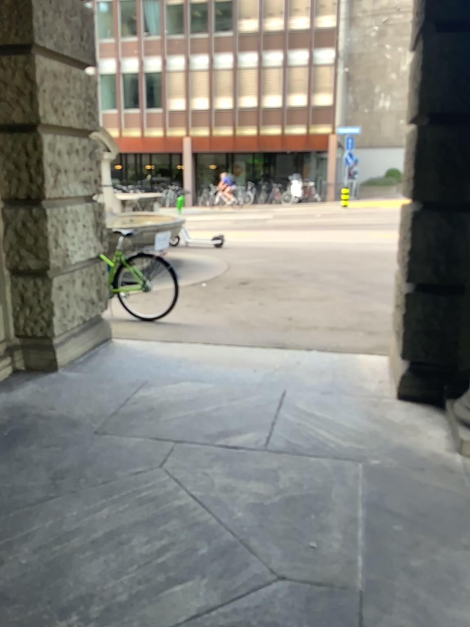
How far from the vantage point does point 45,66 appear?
4.10 m

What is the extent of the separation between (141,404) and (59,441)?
0.67 metres

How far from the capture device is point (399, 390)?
3.93 m

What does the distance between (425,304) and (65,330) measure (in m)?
2.65

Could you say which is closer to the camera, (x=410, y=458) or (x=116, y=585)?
(x=116, y=585)

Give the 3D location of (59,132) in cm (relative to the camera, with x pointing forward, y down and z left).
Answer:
(427, -132, 128)

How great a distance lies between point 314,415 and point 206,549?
145 cm

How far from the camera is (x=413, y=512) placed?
104 inches

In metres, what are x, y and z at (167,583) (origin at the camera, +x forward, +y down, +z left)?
(2.16, 0.98, 0.25)

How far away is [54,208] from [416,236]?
259 centimetres

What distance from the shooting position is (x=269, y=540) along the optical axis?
2.42 meters

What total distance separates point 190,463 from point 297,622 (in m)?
1.17

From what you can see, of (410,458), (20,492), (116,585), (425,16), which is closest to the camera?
(116,585)

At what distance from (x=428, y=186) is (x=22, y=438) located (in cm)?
282

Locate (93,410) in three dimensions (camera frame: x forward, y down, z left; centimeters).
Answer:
(369, 60, 88)

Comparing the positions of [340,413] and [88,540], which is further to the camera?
[340,413]

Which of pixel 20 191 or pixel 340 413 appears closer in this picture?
pixel 340 413

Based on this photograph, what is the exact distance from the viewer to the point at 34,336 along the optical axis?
14.7ft

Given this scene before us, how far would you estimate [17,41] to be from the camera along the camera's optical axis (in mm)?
3992

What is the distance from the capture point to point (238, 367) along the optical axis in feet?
15.0

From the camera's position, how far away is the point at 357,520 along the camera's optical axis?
2555 mm

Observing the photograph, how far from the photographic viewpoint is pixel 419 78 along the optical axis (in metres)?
3.67

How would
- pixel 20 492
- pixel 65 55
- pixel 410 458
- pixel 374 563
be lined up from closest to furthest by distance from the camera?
pixel 374 563, pixel 20 492, pixel 410 458, pixel 65 55
